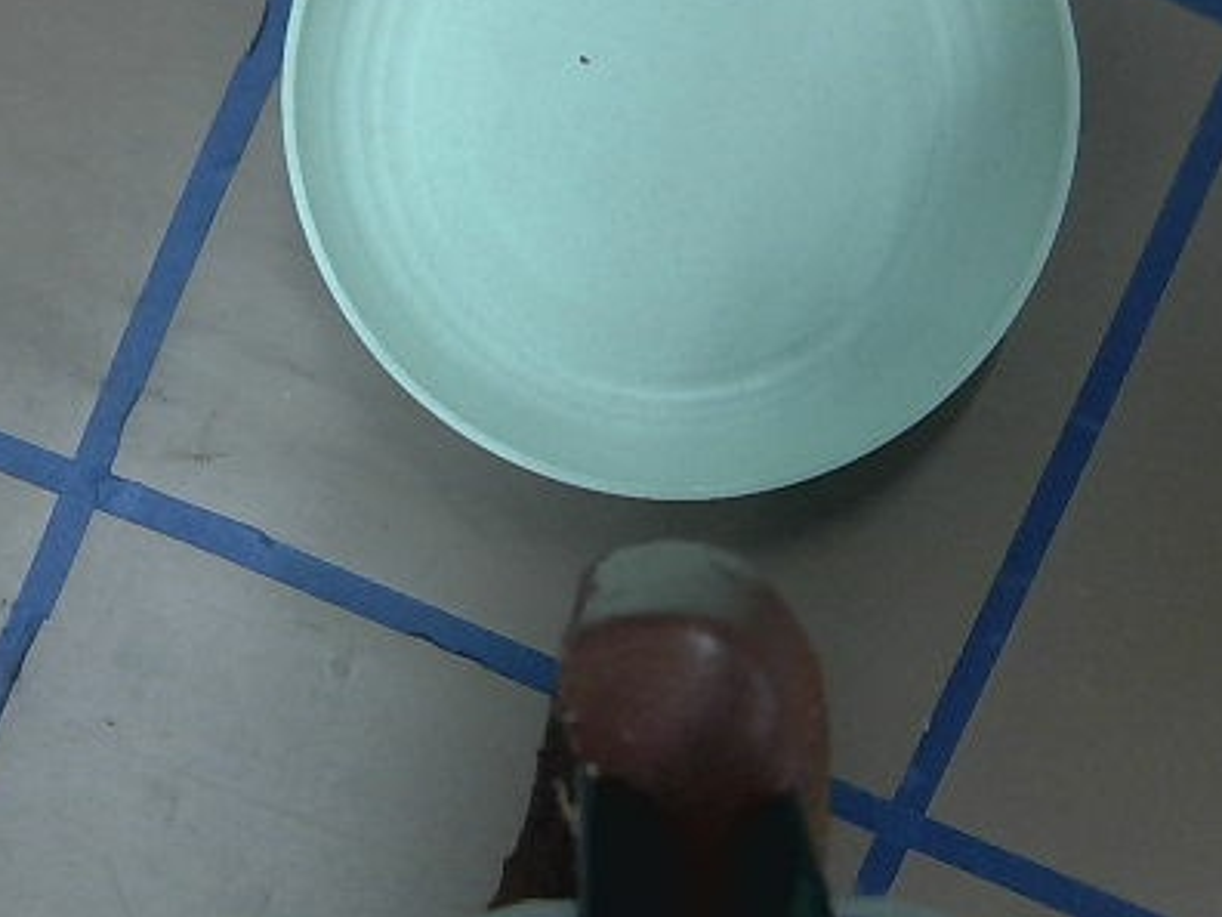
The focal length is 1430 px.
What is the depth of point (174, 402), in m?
0.379
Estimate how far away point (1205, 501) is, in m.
0.390
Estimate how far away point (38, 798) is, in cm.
38.3
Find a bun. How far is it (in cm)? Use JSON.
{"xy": [692, 708], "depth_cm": 14.5}
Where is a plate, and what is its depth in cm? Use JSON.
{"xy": [683, 97], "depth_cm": 37.6}
